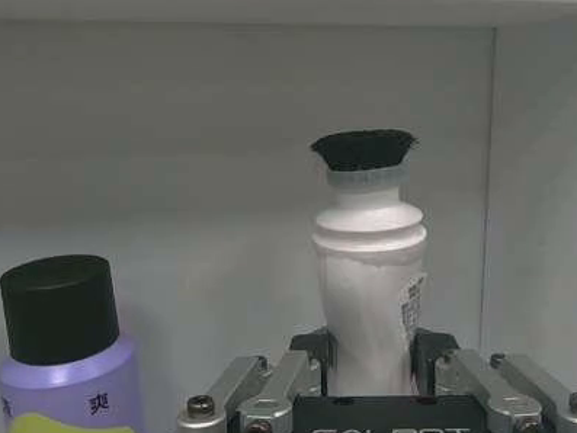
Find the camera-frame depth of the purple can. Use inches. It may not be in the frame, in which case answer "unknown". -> about 7.1 in
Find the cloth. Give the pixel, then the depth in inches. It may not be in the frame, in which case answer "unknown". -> unknown
